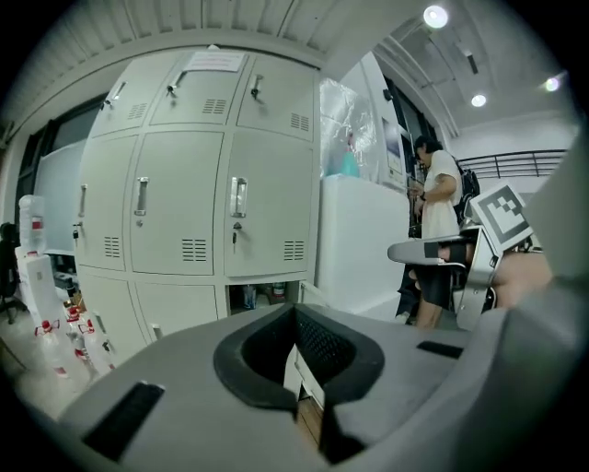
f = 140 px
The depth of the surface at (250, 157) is 35.8 cm.
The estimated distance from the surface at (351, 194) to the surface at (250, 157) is 33.3 cm.
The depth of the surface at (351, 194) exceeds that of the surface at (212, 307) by 7.7 cm.
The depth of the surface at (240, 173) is 35.3 cm.
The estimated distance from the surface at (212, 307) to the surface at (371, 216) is 61.2 cm.
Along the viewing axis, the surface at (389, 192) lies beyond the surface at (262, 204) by 12.7 cm.
